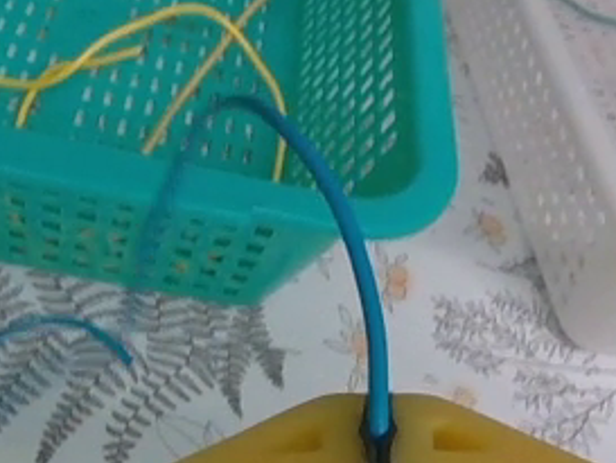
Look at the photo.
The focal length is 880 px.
Judging by eye, the spot at pixel <594, 281> is 0.33 m from the camera.
The spot at pixel <156, 73> has a depth from the camera of 0.40 m.
Between the spot at pixel <220, 403> and the spot at pixel <427, 251>, the one more in the foreground is the spot at pixel <220, 403>.
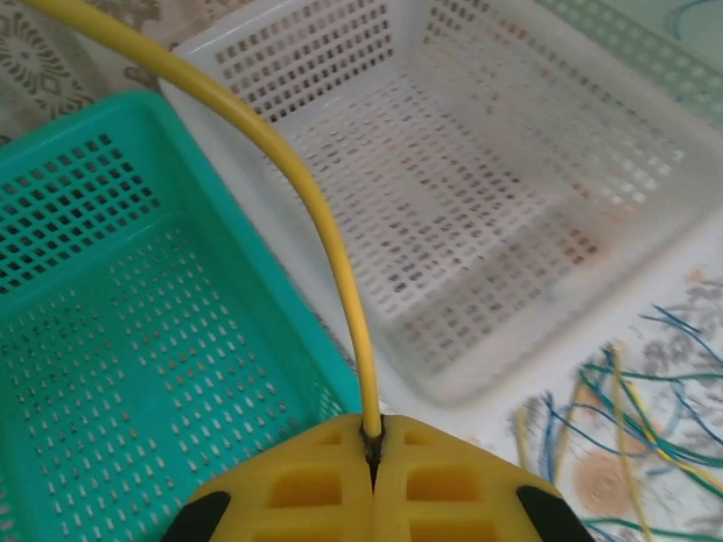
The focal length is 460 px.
Judging by eye, the spot at pixel <324, 286> is 0.26 m from the camera.
The spot at pixel <592, 466> has a depth from the camera of 0.30 m.
Between the spot at pixel <276, 464> and the spot at pixel <166, 506>, the one more in the foreground is the spot at pixel <276, 464>.
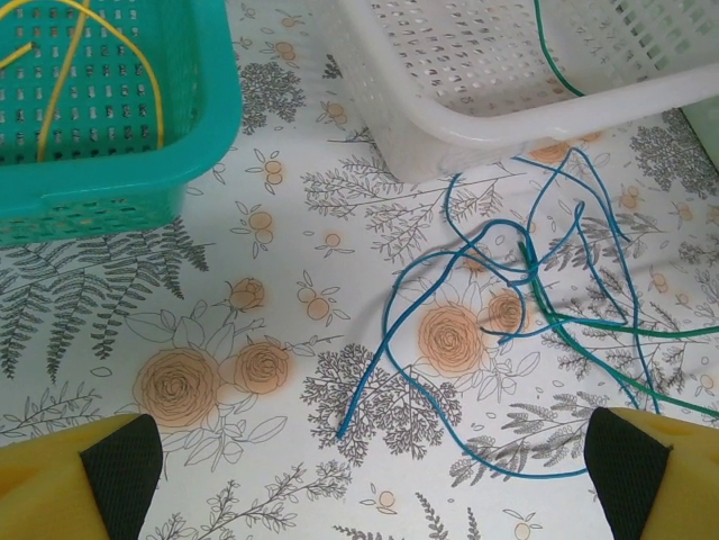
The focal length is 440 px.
Judging by eye, the spot at pixel <573, 118> is 0.18 m from the camera.
The spot at pixel <525, 70> has a depth from the camera of 0.33 m.
Between the spot at pixel <445, 84> and the spot at pixel <612, 501>, the one more in the foreground is the spot at pixel <612, 501>.
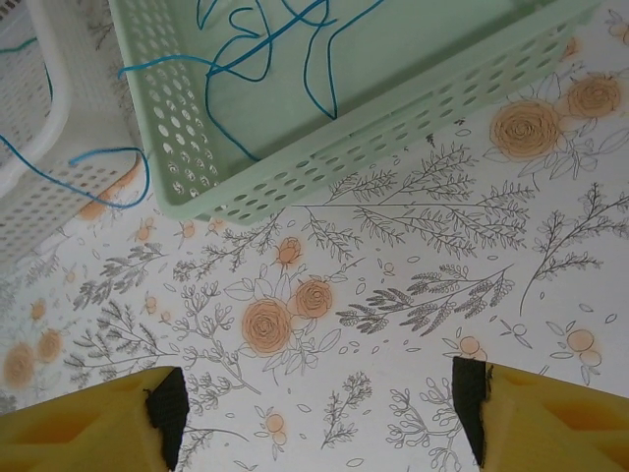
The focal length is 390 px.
Judging by eye, the spot at pixel <303, 331> is 0.27 m from the camera.
The spot at pixel <334, 318> has a depth from the camera of 0.26 m.
Between the spot at pixel <283, 387> and the spot at pixel <575, 277>, the one more in the foreground is the spot at pixel <575, 277>.
